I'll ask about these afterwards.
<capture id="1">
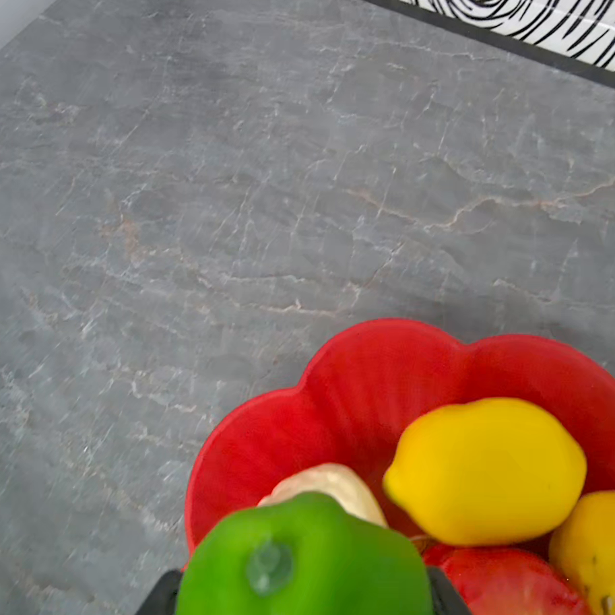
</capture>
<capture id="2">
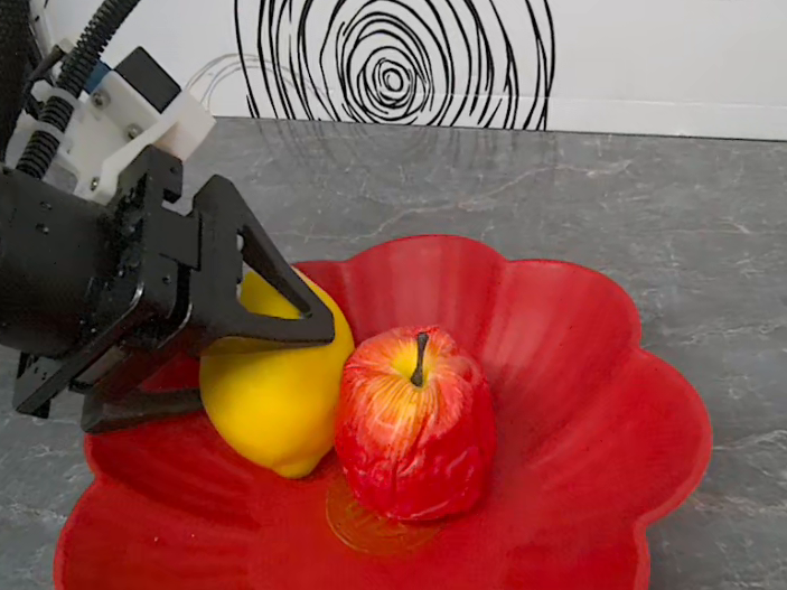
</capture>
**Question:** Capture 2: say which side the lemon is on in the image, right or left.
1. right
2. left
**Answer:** 2. left

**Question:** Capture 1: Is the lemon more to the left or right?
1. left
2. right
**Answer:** 2. right

